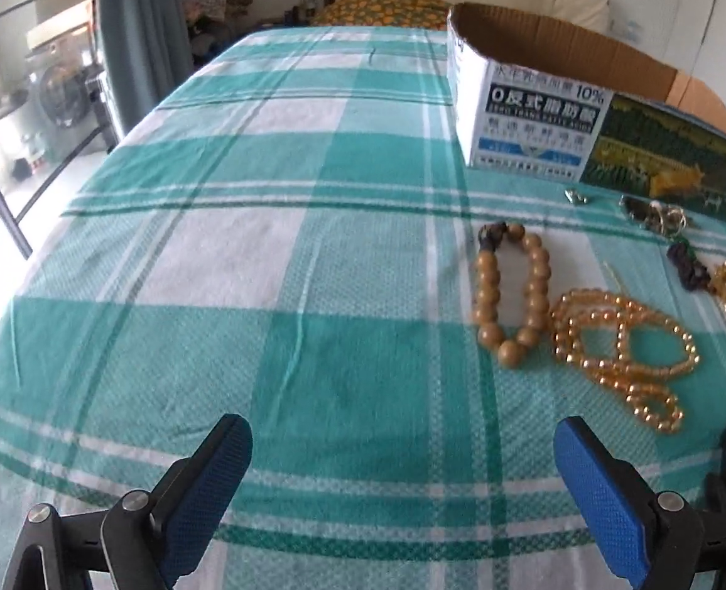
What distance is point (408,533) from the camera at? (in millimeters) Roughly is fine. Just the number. 111
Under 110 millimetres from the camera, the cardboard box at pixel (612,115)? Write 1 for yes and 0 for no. 0
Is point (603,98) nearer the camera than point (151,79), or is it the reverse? point (603,98)
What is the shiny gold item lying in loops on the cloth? It is a string of gold-coloured beads.
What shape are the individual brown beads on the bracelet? The brown beads are round.
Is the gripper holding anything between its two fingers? No, it's empty.
